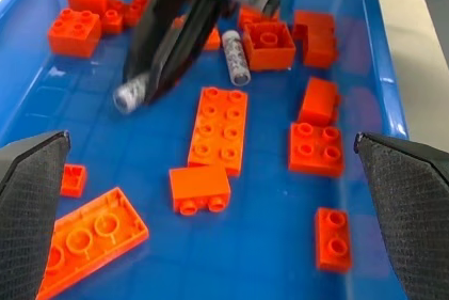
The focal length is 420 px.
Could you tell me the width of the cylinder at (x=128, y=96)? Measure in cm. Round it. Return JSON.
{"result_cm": 2}

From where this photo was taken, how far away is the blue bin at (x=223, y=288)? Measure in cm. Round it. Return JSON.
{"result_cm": 20}

